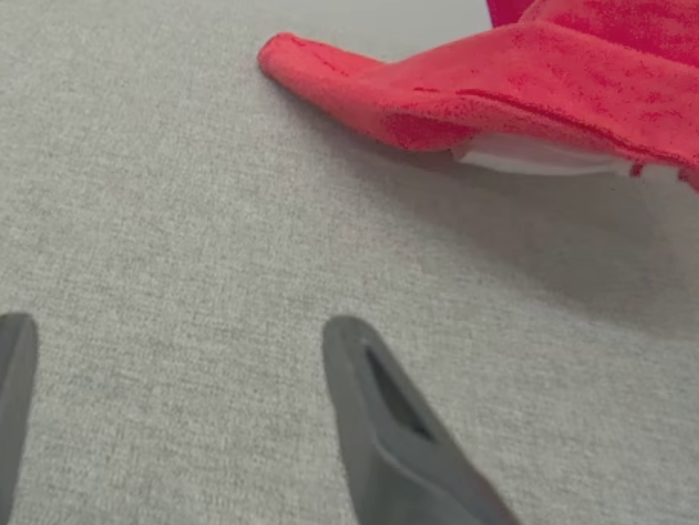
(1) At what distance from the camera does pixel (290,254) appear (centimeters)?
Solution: 22.8 centimeters.
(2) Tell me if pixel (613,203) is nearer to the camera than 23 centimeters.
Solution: No.
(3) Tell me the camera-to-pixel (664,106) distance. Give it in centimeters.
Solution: 22.9 centimeters.
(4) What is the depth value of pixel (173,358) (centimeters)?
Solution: 18.5 centimeters.
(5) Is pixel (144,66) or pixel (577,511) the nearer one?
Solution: Pixel (577,511).
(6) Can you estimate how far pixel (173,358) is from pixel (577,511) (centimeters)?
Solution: 10.3 centimeters.
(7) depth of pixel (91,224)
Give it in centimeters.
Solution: 21.3 centimeters.
